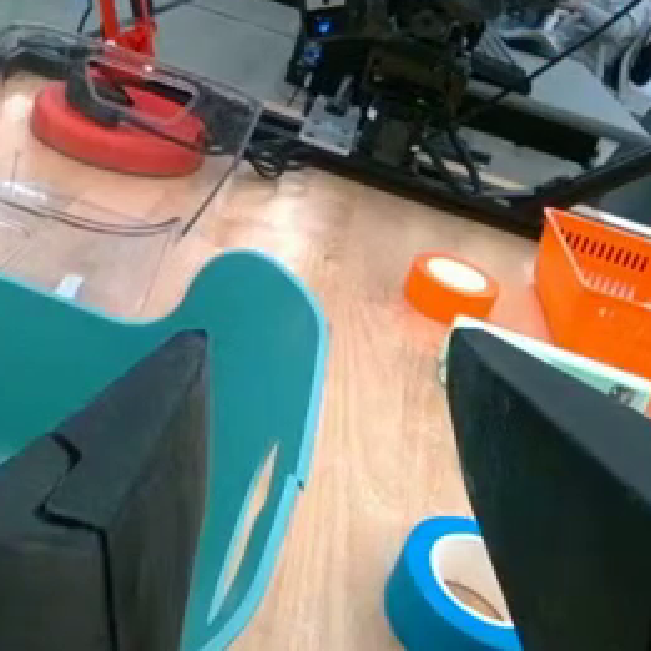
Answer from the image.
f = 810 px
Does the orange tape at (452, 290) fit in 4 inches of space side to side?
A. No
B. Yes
B. Yes
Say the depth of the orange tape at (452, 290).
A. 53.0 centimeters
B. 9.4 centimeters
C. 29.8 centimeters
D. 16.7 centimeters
A. 53.0 centimeters
